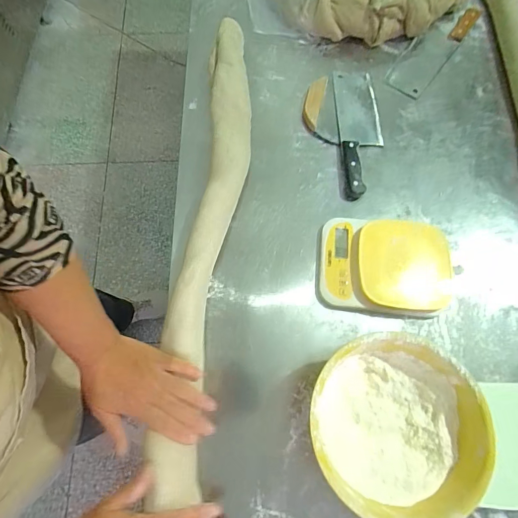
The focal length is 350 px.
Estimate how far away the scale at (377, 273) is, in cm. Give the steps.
Edge pixels: (317, 267), (453, 267)
Real size across the line of sight ≈ 21.2 cm
Size in the image = 453 - 317 = 136 px
Distance from the camera = focal length * real size / size in the image = 350 * 21.2 / 136 = 54.6 cm
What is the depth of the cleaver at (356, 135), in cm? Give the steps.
Edge pixels: (344, 73), (357, 200)
Real size across the line of sight ≈ 23.6 cm
Size in the image = sqrt((357 - 344)^2 + (200 - 73)^2) = 128 px
Distance from the camera = focal length * real size / size in the image = 350 * 23.6 / 128 = 64.5 cm
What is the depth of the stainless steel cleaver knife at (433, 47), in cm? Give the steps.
Edge pixels: (472, 6), (403, 94)
Real size across the line of sight ≈ 23.1 cm
Size in the image = sqrt((472 - 403)^2 + (94 - 6)^2) = 112 px
Distance from the camera = focal length * real size / size in the image = 350 * 23.1 / 112 = 72.2 cm
